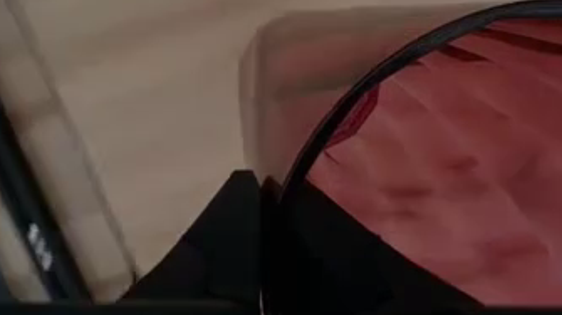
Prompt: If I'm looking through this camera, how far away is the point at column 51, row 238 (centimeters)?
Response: Approximately 34.7 centimeters.

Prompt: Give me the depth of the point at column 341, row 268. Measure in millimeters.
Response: It's about 70 millimeters away.

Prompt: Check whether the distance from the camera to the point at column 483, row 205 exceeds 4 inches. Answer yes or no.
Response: Yes

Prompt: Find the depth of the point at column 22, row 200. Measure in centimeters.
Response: It's about 33.8 centimeters away.

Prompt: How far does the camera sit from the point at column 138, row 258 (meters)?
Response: Maybe 0.324 meters.

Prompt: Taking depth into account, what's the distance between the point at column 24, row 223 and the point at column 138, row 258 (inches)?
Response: Looks like 3.4 inches.

